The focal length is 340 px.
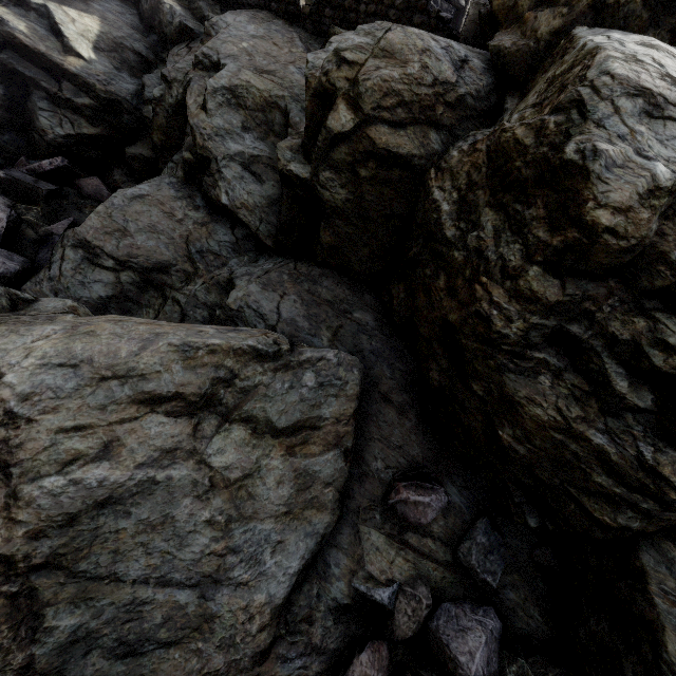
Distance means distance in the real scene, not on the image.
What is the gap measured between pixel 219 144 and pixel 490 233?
542 centimetres

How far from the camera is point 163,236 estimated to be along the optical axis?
6008 mm

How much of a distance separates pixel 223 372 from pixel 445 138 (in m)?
3.82

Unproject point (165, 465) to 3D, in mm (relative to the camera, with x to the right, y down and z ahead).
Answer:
(-1387, 1022, 2715)

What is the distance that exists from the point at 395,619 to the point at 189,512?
2.33 m

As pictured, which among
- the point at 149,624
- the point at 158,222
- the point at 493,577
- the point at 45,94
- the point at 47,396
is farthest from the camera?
the point at 45,94

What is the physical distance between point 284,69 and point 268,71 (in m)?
0.32

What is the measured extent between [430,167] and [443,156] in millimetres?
180

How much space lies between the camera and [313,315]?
4836 mm

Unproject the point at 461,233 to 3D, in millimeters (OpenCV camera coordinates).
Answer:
(1271, -1075, 3492)

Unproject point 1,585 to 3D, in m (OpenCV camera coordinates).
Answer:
(-2.29, 1.68, 2.30)

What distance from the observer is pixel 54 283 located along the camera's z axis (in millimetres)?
5723

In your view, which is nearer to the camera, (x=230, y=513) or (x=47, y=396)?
(x=47, y=396)

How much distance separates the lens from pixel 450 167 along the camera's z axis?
373cm

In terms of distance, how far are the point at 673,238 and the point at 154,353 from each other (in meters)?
4.18

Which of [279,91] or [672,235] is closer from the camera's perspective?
[672,235]

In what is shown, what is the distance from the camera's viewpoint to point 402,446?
13.6 feet

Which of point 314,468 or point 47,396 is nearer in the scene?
point 47,396

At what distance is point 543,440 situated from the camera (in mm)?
3059

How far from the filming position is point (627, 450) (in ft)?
9.25

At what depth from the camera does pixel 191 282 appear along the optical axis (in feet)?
18.6

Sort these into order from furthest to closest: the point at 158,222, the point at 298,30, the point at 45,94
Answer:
the point at 45,94
the point at 298,30
the point at 158,222

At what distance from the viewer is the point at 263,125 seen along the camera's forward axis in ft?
21.2
